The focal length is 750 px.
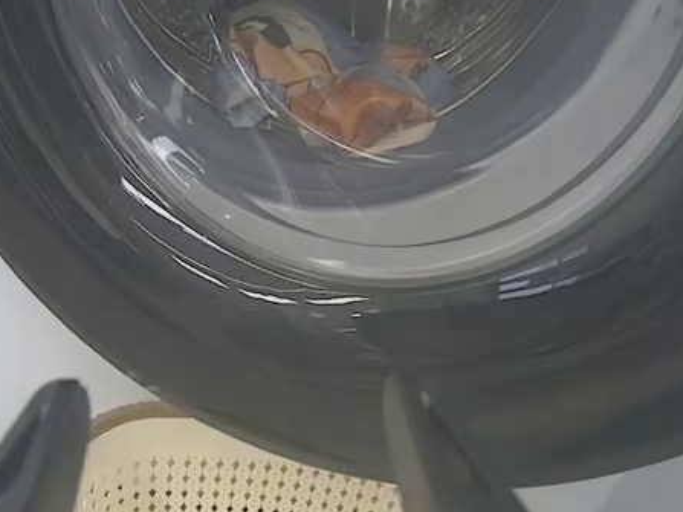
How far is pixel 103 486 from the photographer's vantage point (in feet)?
1.69

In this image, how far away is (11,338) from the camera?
0.49 m

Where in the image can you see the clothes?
(335, 92)

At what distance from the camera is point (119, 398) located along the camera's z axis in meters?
0.50

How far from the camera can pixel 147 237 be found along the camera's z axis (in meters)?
0.40

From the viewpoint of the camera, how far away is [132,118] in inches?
15.64
